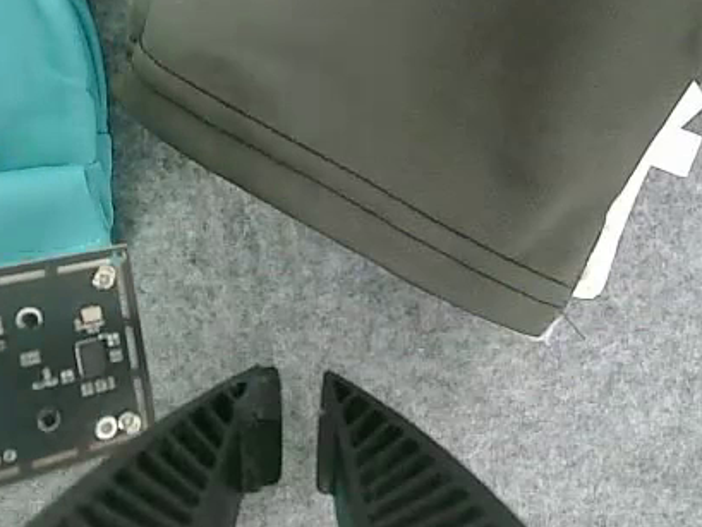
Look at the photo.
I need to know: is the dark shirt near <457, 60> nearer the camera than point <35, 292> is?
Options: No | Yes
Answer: No
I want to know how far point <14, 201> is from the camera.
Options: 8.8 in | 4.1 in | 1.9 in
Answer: 8.8 in
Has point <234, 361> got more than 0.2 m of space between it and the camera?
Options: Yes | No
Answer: Yes
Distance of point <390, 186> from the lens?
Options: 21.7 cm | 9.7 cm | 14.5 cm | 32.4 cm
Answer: 21.7 cm
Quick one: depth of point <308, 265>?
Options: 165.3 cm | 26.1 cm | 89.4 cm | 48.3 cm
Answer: 26.1 cm
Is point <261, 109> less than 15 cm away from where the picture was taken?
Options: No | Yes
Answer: No
